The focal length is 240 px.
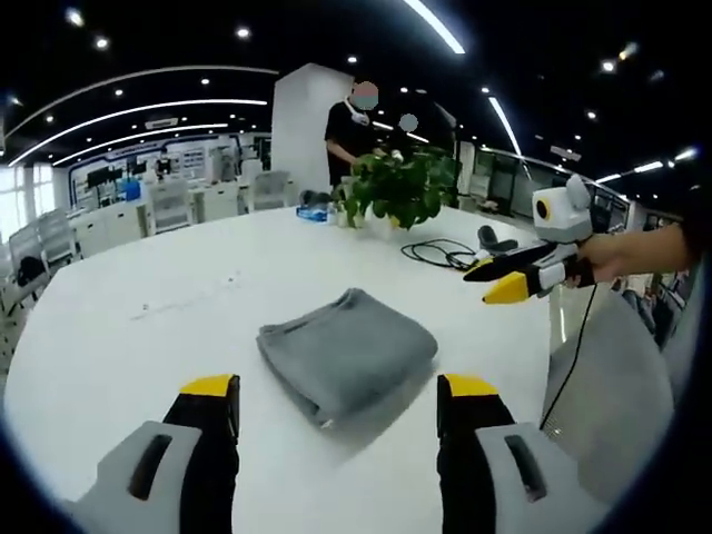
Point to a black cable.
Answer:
(445,254)

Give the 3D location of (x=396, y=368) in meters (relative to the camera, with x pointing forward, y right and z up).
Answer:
(0.251, 0.053, -0.114)

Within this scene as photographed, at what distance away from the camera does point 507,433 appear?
0.050 m

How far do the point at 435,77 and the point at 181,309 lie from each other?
444.2 centimetres

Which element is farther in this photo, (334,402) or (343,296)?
(343,296)

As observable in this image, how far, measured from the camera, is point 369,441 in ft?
0.635

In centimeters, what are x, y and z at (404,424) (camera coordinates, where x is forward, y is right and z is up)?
(21.3, 5.8, -16.9)

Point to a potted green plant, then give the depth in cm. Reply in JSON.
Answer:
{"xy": [402, 189], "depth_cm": 67.2}

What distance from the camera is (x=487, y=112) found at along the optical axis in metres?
3.292

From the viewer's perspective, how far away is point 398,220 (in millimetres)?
717

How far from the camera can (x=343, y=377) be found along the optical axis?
231 mm

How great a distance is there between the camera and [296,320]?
1.047 ft

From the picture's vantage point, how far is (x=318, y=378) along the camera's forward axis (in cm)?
23.0

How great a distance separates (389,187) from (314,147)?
259.8cm

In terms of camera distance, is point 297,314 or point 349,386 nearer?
point 349,386

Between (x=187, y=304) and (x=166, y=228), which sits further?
(x=166, y=228)

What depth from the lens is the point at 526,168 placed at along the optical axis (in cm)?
431.9

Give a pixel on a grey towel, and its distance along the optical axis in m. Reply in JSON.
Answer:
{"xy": [344, 350], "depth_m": 0.271}

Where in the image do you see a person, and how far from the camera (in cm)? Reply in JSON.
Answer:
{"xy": [350, 124], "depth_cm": 145.4}

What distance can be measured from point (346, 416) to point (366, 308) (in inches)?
6.57

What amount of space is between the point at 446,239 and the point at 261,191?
8.068 feet

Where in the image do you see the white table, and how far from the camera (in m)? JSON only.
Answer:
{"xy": [156, 334], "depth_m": 0.281}
